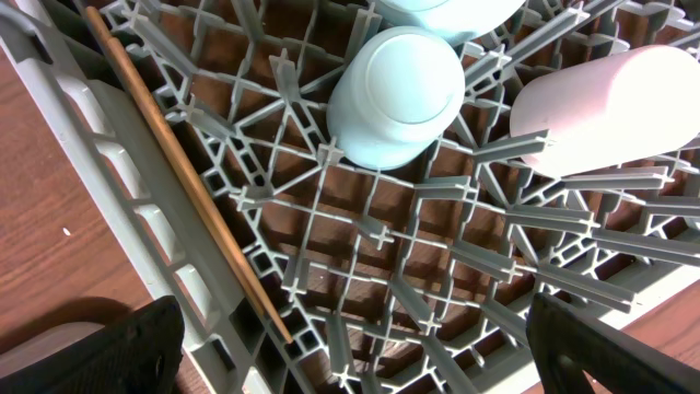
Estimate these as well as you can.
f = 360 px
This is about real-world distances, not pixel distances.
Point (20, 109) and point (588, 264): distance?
Close to 45.0 cm.
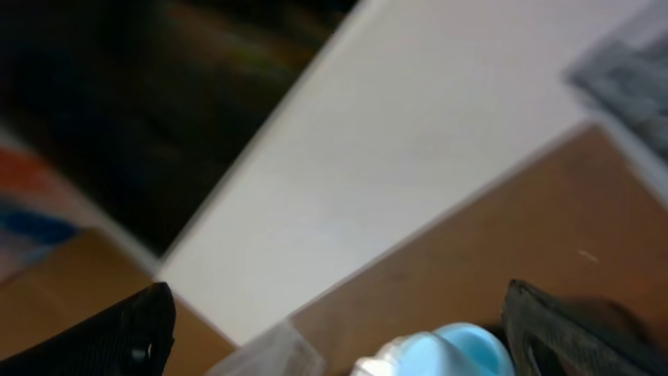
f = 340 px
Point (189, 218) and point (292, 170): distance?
Close to 44.4 cm.
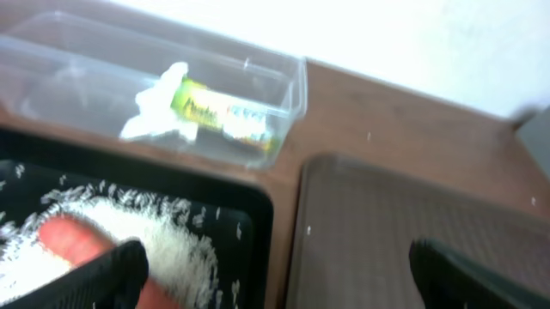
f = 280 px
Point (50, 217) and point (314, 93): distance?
Close to 40.0 cm.
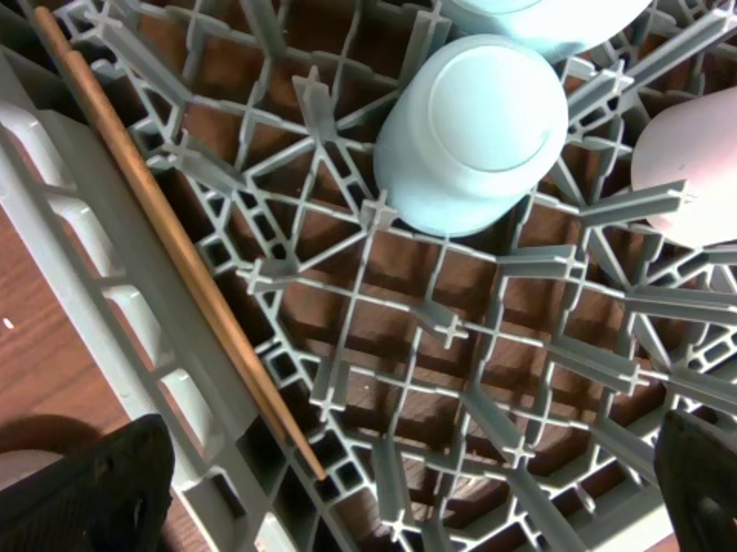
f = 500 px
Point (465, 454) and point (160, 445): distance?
Close to 22.0 cm.
